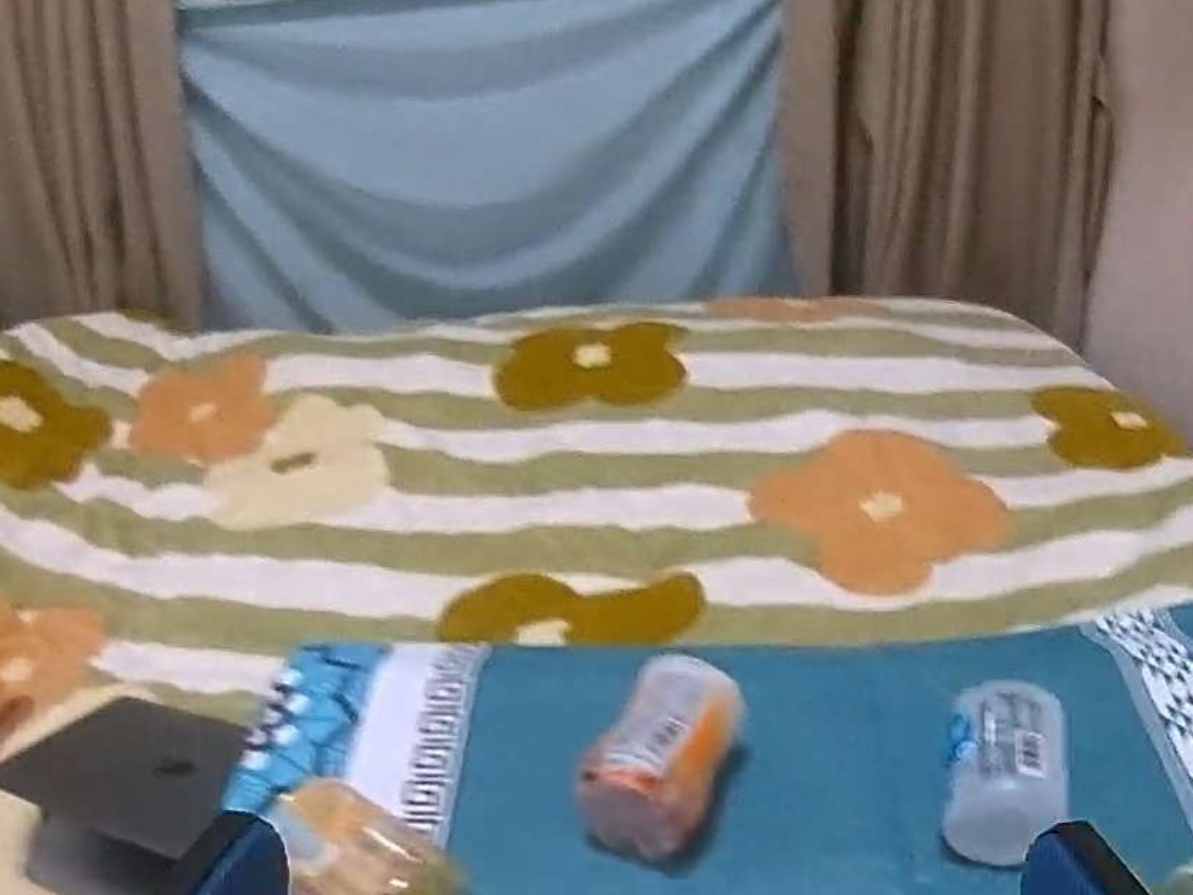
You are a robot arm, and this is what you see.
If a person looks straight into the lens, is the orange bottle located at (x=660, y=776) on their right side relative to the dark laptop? no
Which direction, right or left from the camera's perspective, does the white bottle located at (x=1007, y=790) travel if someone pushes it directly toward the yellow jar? left
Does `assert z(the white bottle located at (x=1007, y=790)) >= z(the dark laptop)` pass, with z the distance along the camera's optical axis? no
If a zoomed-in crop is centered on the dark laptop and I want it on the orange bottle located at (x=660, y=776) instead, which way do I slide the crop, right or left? right
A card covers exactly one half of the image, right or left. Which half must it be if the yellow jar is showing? right
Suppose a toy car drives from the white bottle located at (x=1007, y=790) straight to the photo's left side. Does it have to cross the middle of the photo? yes
